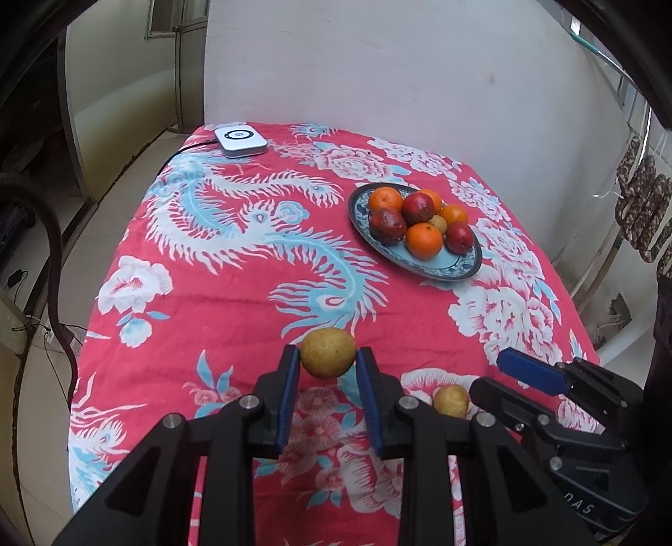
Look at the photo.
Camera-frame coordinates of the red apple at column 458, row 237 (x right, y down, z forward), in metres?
(0.129, -0.047, 0.220)
